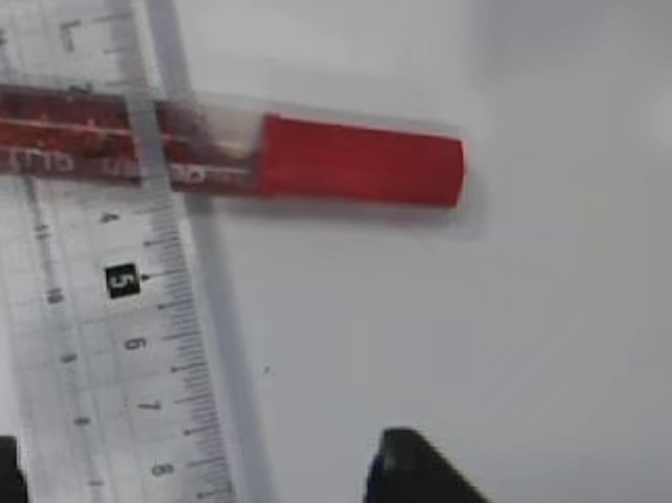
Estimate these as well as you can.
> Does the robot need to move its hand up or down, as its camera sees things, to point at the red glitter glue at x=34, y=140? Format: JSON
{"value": "up"}
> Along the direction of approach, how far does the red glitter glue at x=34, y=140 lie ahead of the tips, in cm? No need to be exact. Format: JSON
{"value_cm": 5}
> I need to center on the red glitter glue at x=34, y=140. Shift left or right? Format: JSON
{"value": "left"}
